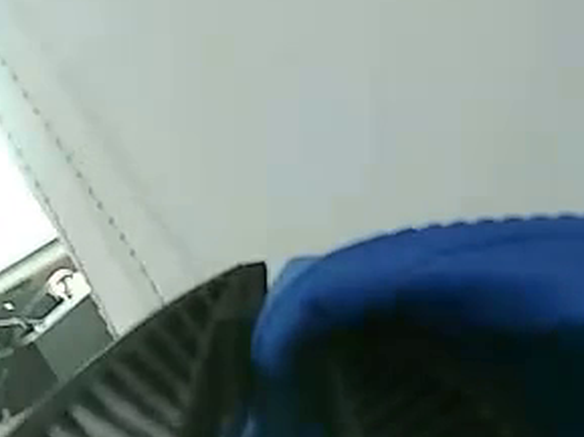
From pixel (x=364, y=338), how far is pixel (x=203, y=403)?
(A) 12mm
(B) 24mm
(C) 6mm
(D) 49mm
B
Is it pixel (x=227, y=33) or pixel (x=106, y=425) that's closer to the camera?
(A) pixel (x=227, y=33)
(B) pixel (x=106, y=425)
B
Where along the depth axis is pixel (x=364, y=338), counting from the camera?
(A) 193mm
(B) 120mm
B
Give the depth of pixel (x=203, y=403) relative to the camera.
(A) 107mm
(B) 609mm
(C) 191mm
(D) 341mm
A
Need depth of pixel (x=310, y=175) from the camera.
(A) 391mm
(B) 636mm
B
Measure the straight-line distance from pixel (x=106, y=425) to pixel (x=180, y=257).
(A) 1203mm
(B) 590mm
B
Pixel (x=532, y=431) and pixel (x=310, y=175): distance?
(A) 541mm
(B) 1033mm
A
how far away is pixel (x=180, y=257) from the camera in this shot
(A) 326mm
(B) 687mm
B
